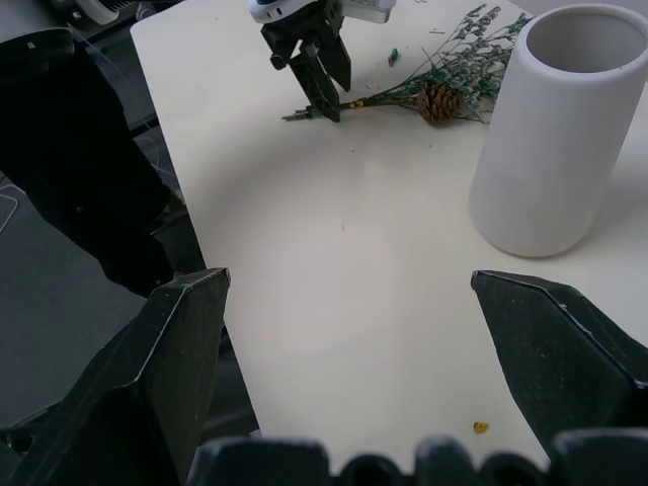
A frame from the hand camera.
I want to know how far the surface at 563,272 is from the camera. Roughly is fine. Say it as you would aloud.

two hundred seventy-one millimetres

how about the surface at 538,216, is it farther than 600 millimetres from the camera
Reply YES or NO.

NO

Give me the range from the camera to the surface at 400,175. Roughly is fine. Say it as you would aloud.

three hundred forty millimetres

How far does the surface at 568,267 lie from the point of view of this shot? Roughly is fine. Say it as you would aloud.

two hundred seventy-two millimetres

